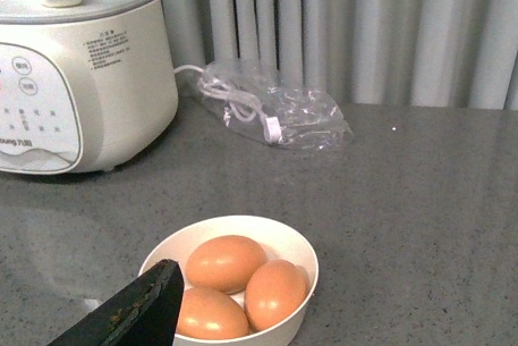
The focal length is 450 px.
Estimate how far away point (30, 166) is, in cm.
44.5
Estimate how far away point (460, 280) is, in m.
0.36
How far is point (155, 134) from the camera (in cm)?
52.9
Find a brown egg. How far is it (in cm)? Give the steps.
Pixel: (224, 261)
Edge pixels: (191, 254), (255, 269)
Size in the image = sqrt((255 - 191)^2 + (269 - 254)^2) = 66 px
True size: about 4.8 cm
Depth = focal length * true size / size in the image = 450 * 4.8 / 66 = 32.7 cm
